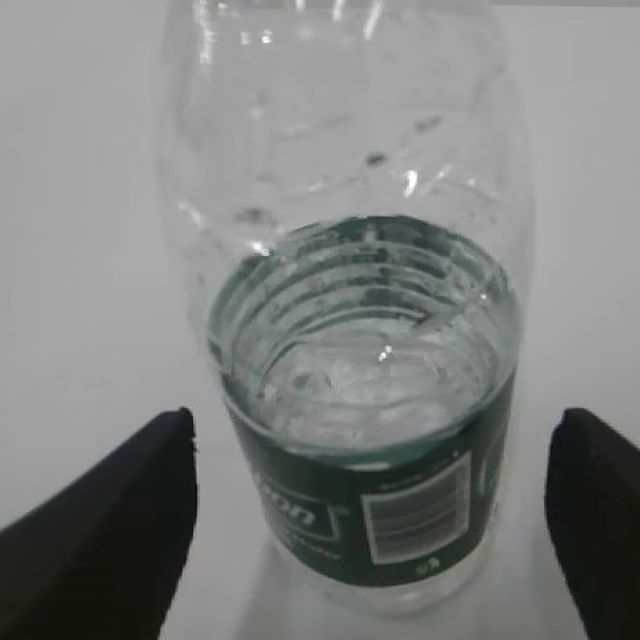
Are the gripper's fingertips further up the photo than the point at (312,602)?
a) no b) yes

b)

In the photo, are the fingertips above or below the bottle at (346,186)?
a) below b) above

a)

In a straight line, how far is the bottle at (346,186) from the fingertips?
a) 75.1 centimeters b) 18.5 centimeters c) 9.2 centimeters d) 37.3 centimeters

b)

